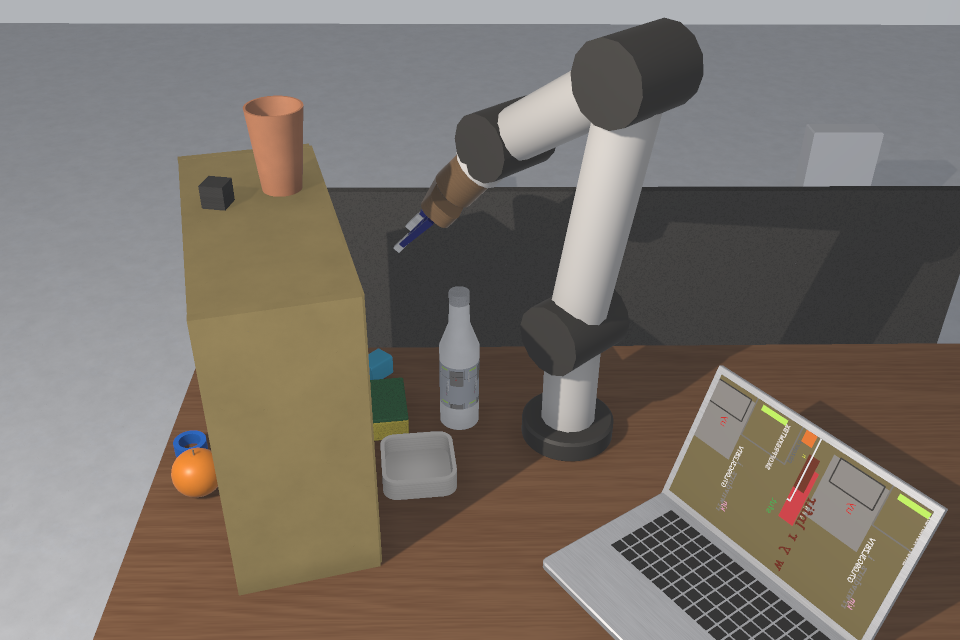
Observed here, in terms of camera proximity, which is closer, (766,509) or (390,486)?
(766,509)

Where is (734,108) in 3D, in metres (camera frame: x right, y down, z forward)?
(1.200, -0.997, 4.493)

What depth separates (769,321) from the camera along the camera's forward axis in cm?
200.4

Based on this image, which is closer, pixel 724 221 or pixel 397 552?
pixel 397 552

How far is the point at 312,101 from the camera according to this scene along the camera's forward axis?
14.821 ft

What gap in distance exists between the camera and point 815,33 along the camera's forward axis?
18.098ft

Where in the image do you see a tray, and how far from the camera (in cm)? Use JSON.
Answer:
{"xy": [418, 465], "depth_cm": 139.3}

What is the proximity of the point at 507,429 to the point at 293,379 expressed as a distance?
0.503 meters

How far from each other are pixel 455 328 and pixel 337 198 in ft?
1.824

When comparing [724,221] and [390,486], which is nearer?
[390,486]

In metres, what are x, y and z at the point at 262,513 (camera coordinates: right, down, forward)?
(-0.258, 0.230, 1.132)

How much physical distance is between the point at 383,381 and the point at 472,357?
17.7 cm

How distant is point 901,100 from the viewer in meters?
4.605

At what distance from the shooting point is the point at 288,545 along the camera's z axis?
3.842 ft

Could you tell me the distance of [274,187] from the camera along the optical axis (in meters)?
1.202

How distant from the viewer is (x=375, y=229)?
1860 millimetres

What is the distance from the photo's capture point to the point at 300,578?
120.7 centimetres

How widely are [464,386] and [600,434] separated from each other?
21.3 cm

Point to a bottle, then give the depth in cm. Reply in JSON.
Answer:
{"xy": [459, 365], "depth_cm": 139.9}
